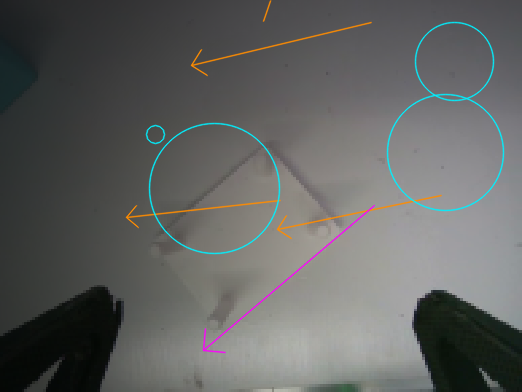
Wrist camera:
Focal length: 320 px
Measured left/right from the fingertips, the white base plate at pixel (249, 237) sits 1.4 centimetres to the left.
